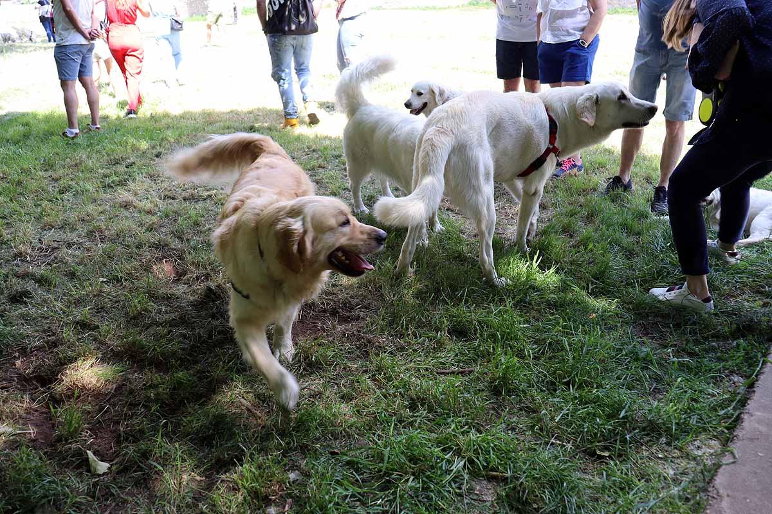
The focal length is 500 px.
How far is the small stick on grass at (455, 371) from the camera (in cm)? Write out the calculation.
Opposite edges: (436, 372), (474, 370)
Physical size ≈ 20.6 cm
Size in the image = √((474 − 436)² + (372 − 370)²) = 38 px
Depth = focal length × physical size ÷ size in the image = 500 × 20.6 ÷ 38 = 271.1 cm
